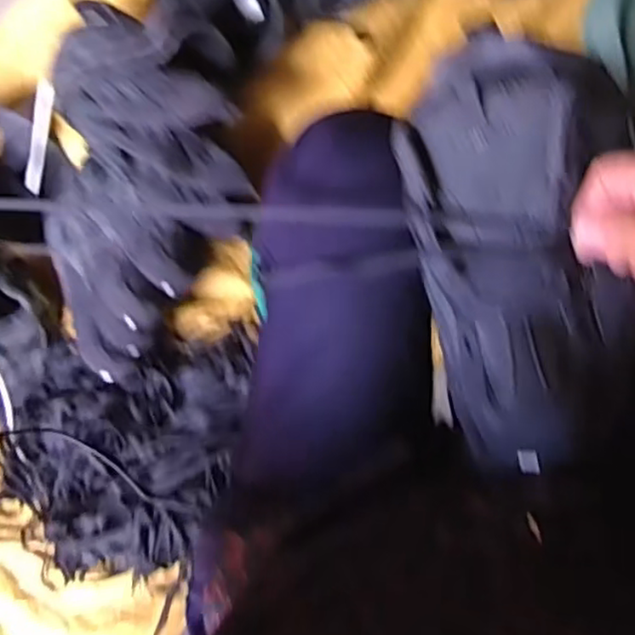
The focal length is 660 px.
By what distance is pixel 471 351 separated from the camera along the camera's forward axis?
38.1 centimetres

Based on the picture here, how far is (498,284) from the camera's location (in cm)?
35.6

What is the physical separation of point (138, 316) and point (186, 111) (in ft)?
0.791

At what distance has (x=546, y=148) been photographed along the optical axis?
12.97 inches

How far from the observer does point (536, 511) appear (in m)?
0.338

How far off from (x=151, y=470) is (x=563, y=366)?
614 millimetres

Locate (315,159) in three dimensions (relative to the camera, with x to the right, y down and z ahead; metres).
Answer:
(0.000, -0.102, 0.414)

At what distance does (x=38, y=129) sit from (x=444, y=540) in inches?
30.83

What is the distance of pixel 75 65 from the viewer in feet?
2.536

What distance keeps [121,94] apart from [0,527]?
0.621 meters

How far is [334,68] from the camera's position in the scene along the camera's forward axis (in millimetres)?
799

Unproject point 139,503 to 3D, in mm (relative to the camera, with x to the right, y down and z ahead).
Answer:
(-212, 220, 845)

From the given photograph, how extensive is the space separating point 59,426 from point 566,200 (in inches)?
28.14

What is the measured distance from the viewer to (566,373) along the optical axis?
35.5 centimetres

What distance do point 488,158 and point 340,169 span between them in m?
0.101

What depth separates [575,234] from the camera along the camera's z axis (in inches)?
13.60

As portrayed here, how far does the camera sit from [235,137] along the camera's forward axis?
30.66 inches

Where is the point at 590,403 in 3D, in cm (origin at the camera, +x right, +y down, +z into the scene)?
(15.3, 4.6, 36.3)
